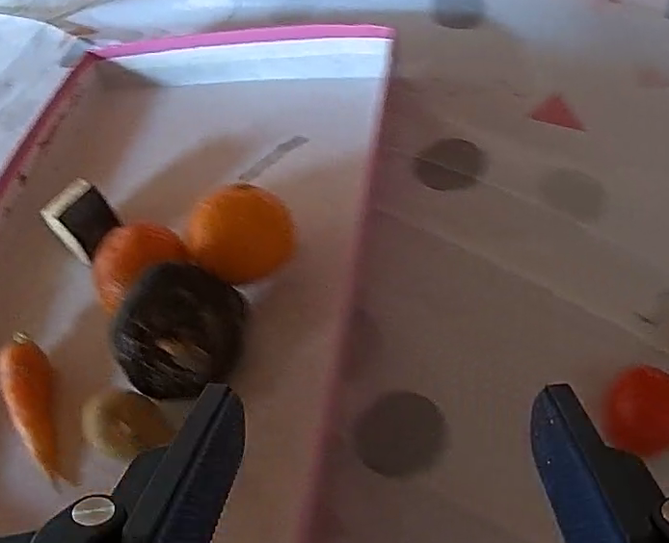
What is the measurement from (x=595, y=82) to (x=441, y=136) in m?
0.090

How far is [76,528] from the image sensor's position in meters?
0.073

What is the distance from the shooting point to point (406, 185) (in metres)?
0.247

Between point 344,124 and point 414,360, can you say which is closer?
point 414,360

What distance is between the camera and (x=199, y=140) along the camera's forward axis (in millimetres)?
284

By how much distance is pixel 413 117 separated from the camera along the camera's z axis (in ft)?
0.880

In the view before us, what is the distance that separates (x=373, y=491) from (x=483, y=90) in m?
0.193

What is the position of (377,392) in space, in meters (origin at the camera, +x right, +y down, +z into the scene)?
(0.014, 0.042, 0.200)

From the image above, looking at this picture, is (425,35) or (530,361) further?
(425,35)

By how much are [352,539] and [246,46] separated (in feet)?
0.779

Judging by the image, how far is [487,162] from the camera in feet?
0.813

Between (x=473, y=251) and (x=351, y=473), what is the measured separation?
0.317 feet

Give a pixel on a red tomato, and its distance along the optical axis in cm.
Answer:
(646, 409), 16.3 cm

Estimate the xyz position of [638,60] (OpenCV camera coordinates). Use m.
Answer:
(0.159, -0.111, 0.268)

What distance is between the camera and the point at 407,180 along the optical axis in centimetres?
24.8

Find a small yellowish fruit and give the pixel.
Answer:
(120, 419)

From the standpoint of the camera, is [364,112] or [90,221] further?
[364,112]

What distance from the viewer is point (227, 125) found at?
285mm

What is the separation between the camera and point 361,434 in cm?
19.3
